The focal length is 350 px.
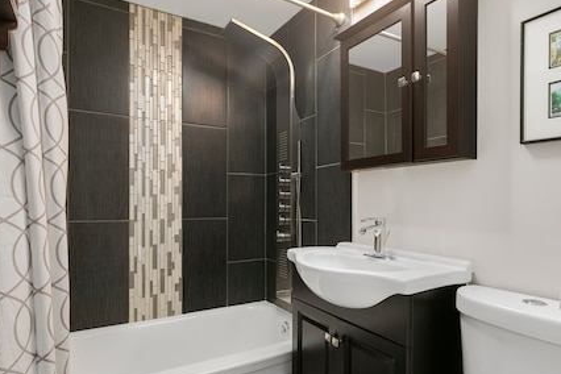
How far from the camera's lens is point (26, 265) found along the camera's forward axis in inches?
41.7

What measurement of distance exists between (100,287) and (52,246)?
41.1 inches

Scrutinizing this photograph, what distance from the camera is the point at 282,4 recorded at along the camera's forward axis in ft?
7.35

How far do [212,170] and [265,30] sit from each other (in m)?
1.06

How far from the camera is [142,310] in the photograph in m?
2.22

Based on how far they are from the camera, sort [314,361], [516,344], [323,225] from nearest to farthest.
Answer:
[516,344], [314,361], [323,225]

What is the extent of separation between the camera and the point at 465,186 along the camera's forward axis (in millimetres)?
1285

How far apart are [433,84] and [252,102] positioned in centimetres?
159

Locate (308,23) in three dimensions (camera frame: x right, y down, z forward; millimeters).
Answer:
(176, -997, 2204)

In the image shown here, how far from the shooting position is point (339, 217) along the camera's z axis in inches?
74.7

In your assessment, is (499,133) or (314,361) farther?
(314,361)

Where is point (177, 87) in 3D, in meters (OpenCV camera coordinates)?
(-0.69, -0.66, 2.39)

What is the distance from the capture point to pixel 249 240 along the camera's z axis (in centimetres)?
262

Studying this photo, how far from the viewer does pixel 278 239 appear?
244cm

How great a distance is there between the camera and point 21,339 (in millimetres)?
1026

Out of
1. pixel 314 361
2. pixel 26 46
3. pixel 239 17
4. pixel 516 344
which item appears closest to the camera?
pixel 516 344

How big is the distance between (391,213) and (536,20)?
85 cm

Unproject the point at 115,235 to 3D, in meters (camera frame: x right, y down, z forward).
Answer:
(-1.02, 0.30, 2.15)

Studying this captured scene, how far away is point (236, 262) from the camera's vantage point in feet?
8.38

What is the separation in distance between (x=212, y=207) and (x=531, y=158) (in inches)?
75.1

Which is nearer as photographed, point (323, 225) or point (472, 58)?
point (472, 58)

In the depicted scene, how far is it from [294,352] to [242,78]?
75.4 inches
